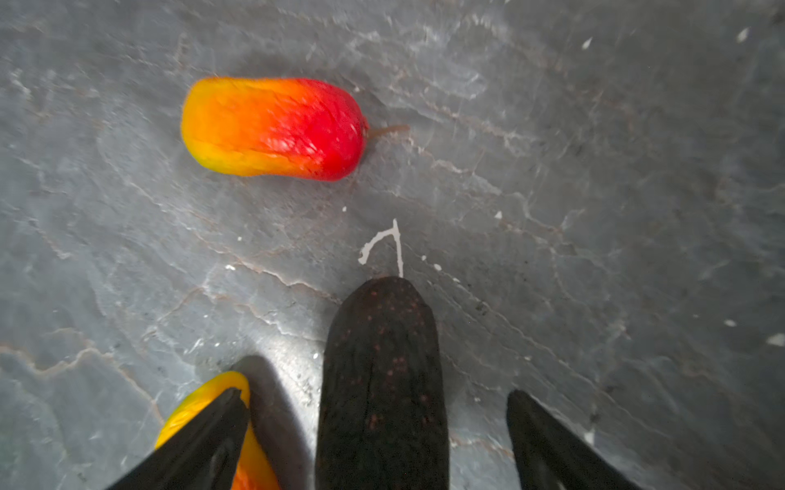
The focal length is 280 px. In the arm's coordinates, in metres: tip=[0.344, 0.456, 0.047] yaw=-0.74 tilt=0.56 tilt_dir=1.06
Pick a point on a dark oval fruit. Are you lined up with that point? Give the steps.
Dark oval fruit: at (383, 372)
Where the gripper would land: (378, 399)
Gap right in the picture ~ 0.003 m
Gap up in the picture ~ 0.011 m
Picture right, in the arm's axes = (cos(yaw), sin(yaw)) = (cos(-0.74), sin(-0.74)) = (0.738, -0.674)
Picture up, in the arm's axes = (-sin(yaw), cos(yaw)) = (0.674, 0.738)
Move = gap right * picture right + gap up * picture up = 0.003 * (0.738, -0.674) + 0.011 * (0.674, 0.738) = (0.010, 0.006) m
Goal = tip + move = (0.344, 0.456) + (0.010, 0.006) = (0.354, 0.462) m
Distance to move = sqrt(0.010**2 + 0.006**2) = 0.012 m
Lined up (within 0.02 m)? 0.012 < 0.02, so yes
